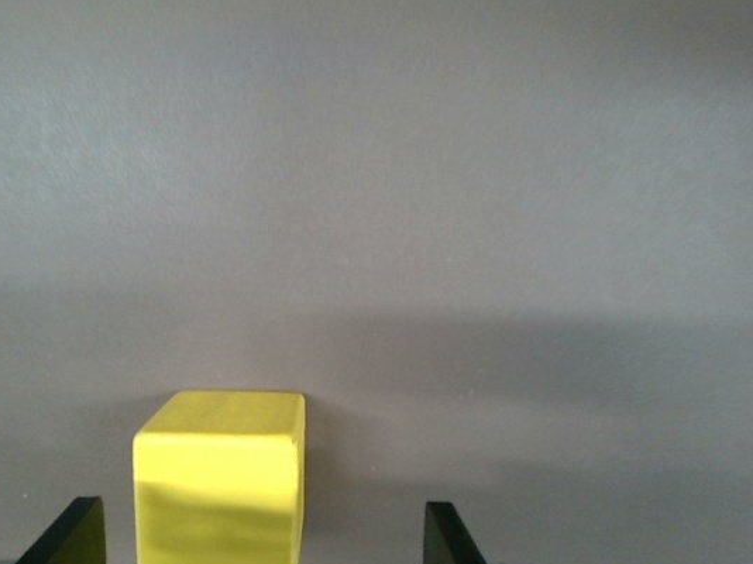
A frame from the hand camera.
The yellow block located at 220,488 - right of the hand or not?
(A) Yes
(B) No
(B)
